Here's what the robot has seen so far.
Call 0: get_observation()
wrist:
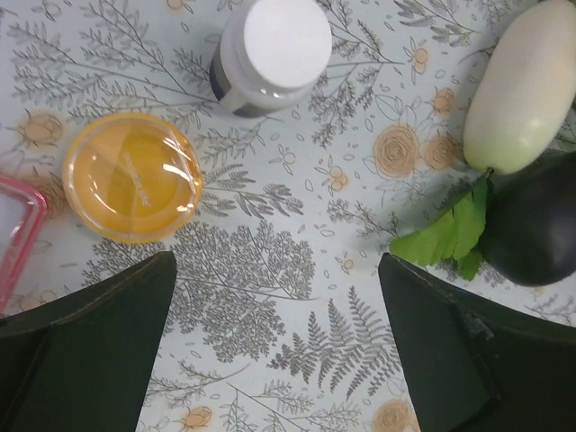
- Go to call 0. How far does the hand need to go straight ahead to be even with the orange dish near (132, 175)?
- 6.6 cm
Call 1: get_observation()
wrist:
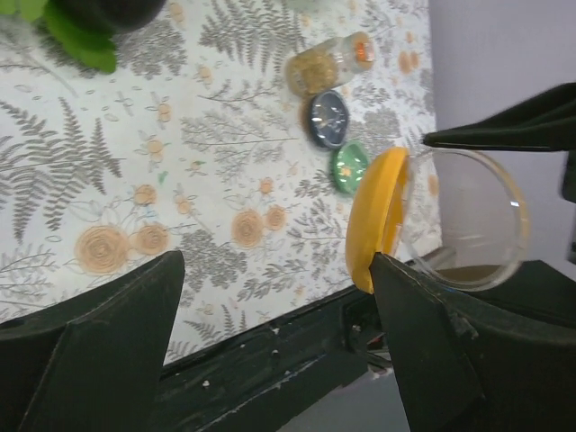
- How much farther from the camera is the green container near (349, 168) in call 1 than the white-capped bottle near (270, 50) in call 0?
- 34.1 cm
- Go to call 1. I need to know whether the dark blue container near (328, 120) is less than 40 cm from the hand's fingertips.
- yes
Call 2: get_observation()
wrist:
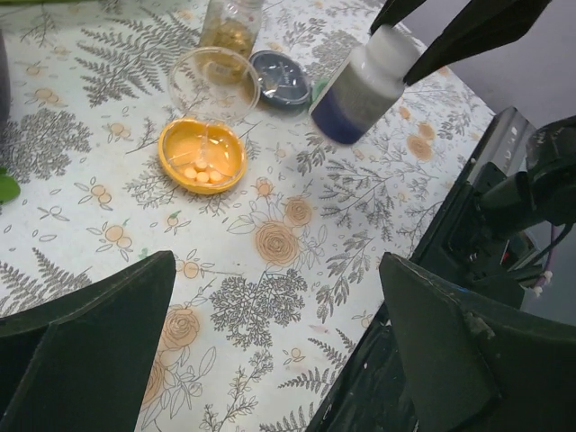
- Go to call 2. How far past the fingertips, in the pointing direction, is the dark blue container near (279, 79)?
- 27.0 cm
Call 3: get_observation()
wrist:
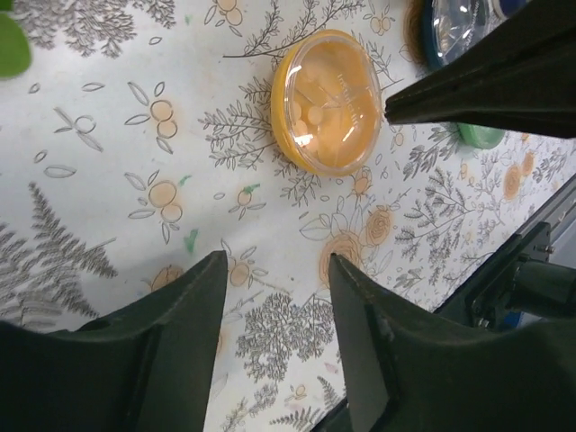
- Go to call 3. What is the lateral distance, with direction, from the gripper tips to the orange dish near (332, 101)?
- right: 3.0 cm
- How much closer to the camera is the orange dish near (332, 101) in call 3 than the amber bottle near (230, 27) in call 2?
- 11.1 cm
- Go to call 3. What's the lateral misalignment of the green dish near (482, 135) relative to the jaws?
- right: 16.7 cm
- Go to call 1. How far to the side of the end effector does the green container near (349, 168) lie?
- right: 9.3 cm
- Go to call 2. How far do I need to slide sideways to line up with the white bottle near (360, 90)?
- right: 5.8 cm
